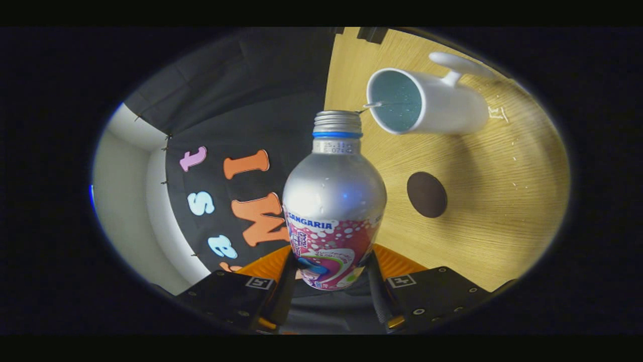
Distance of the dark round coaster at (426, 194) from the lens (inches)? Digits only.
9.1
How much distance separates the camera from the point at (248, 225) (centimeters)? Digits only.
84.9
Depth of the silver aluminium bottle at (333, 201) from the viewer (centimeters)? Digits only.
7.8
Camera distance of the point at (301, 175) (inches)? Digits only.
3.3
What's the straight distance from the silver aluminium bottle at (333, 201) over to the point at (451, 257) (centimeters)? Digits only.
26.1
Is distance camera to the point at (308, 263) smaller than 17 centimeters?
Yes
